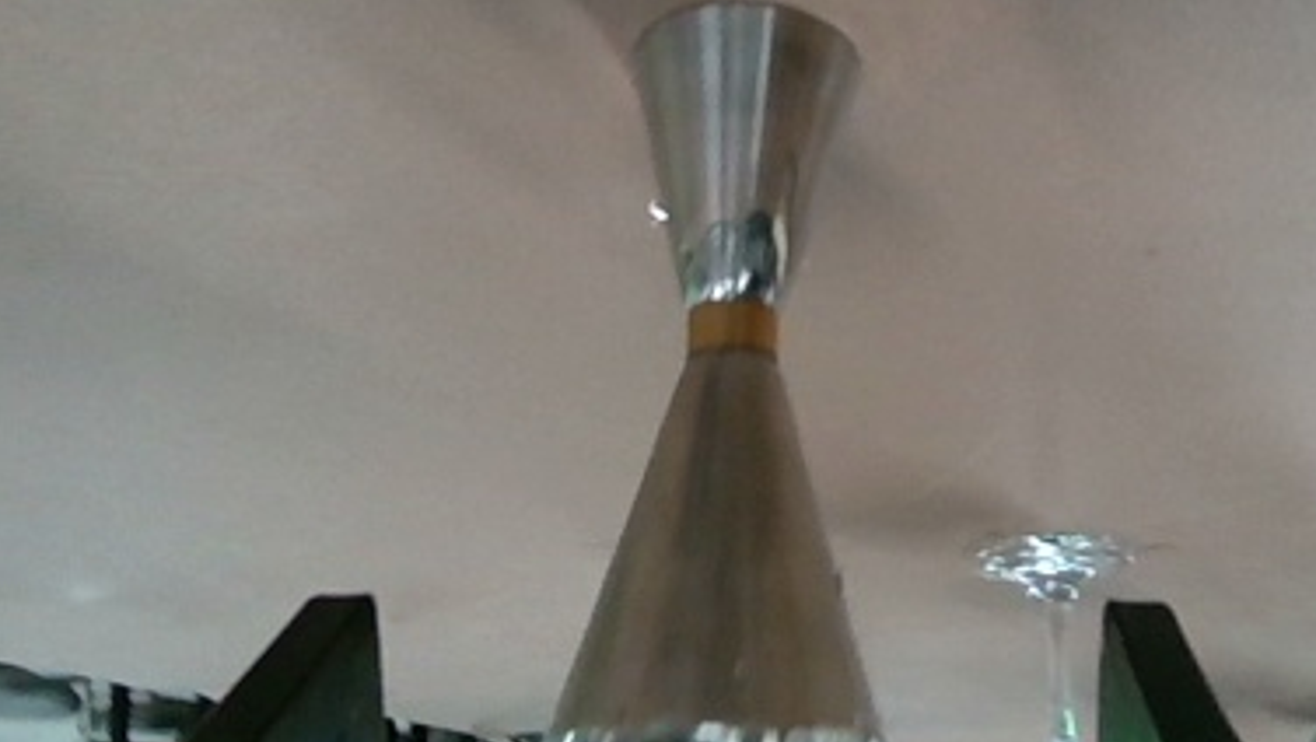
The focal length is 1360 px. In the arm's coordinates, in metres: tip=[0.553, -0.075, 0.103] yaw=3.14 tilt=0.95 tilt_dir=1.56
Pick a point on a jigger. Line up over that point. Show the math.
Jigger: at (715, 446)
Going straight down, the gripper lands at: (738, 692)
Gap right in the image ≈ -0.006 m
Gap up in the image ≈ -0.018 m (measured parallel to the ground, though from here the point appears above the landing spot)
Image right, in the arm's axes = (cos(yaw), sin(yaw)) = (cos(3.14), sin(3.14)) = (-1.000, 0.002)
Image up, in the arm's axes = (-sin(yaw), cos(yaw)) = (-0.002, -1.000)
Move = gap right × image right + gap up × image up = -0.006 × (-1.000, 0.002) + (-0.018) × (-0.002, -1.000) = (0.006, 0.018) m
Goal = tip + move = (0.553, -0.075) + (0.006, 0.018) = (0.559, -0.057) m
Length of the move = √(0.006² + 0.018²) = 0.019 m
Already lined up (within 0.02 m)? 0.019 < 0.02, so yes
